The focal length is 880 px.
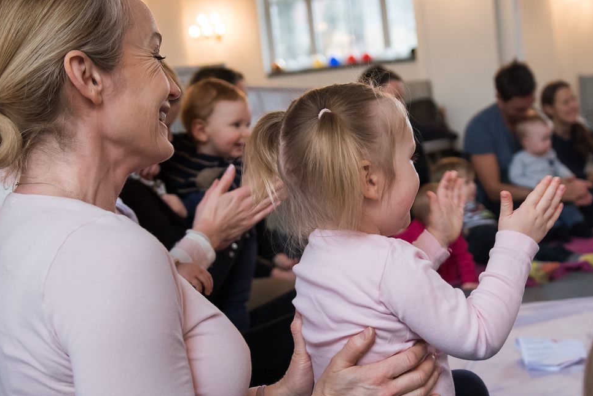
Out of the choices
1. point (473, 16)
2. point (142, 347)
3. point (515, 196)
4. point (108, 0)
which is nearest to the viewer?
point (142, 347)

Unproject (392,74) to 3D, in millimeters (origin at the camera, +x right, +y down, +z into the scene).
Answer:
(359, -459, 3259)

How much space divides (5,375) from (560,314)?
249cm

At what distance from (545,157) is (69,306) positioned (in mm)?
4313

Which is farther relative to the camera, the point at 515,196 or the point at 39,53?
the point at 515,196

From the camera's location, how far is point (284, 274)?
3.40 meters

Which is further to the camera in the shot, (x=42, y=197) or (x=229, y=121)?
(x=229, y=121)

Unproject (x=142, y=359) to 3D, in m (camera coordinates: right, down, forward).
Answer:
(-0.16, 0.17, 0.97)

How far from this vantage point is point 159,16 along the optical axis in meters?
14.2

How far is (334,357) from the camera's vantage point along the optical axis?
128 cm

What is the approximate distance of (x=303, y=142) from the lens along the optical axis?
1.46m

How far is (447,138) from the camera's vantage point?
7299mm

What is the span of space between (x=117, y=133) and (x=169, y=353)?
1.11 feet

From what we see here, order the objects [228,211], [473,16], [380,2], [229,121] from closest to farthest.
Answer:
[228,211] → [229,121] → [473,16] → [380,2]

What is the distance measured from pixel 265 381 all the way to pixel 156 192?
0.68 meters

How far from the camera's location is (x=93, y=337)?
0.96 metres

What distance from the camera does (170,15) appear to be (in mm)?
13961

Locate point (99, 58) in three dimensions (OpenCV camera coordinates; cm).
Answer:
(-25, -17, 116)

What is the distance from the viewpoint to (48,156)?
3.84 ft

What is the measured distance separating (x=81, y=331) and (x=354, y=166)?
23.6 inches

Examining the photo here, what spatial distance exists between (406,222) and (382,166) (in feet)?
0.40

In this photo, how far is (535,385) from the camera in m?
2.39

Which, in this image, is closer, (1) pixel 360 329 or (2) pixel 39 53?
(2) pixel 39 53
